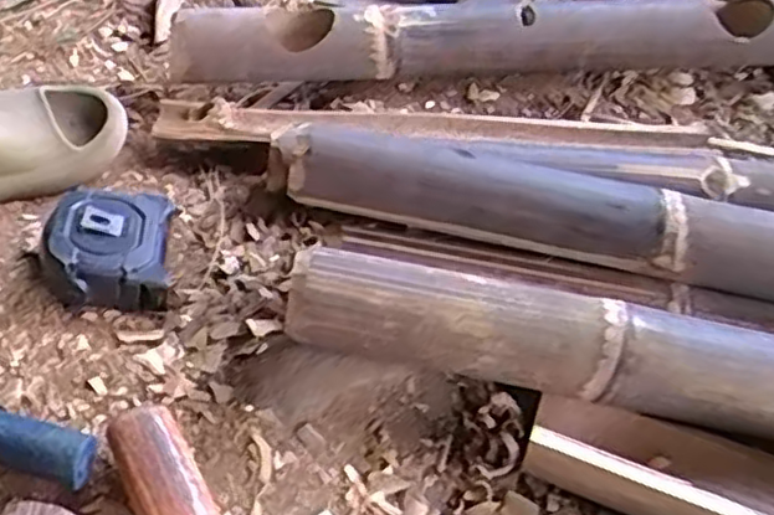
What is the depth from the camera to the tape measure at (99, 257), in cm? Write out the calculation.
Edge pixels: (38, 250), (167, 250)
Real span parallel to the image plane ≈ 8.4 cm
Span in pixels = 167 - 38 = 129 px
Focal length ≈ 790 px
Depth = focal length · real span / span in pixels = 790 · 8.4 / 129 = 51.4 cm
